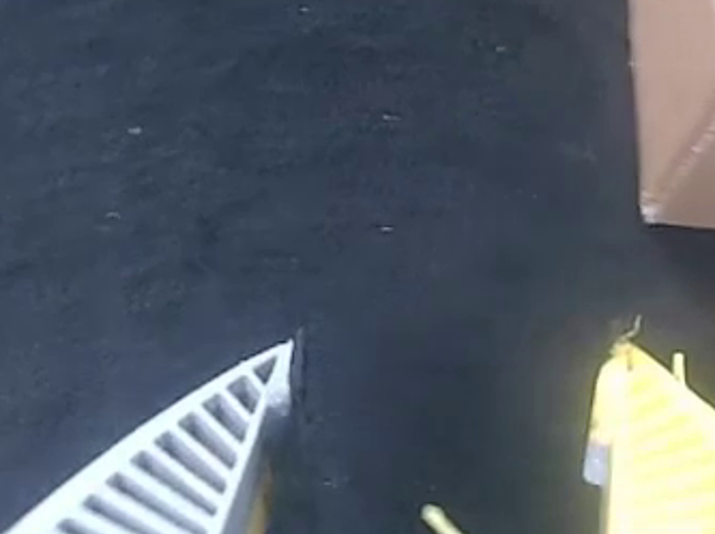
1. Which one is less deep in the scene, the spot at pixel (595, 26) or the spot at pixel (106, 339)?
The spot at pixel (106, 339)
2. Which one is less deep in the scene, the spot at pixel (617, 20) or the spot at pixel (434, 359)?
The spot at pixel (434, 359)
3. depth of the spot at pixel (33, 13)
Roughly 7.9 inches
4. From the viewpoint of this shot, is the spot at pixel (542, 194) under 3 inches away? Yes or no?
No
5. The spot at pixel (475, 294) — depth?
Roughly 7.1 inches
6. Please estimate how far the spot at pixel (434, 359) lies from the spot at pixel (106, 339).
Roughly 2.3 inches
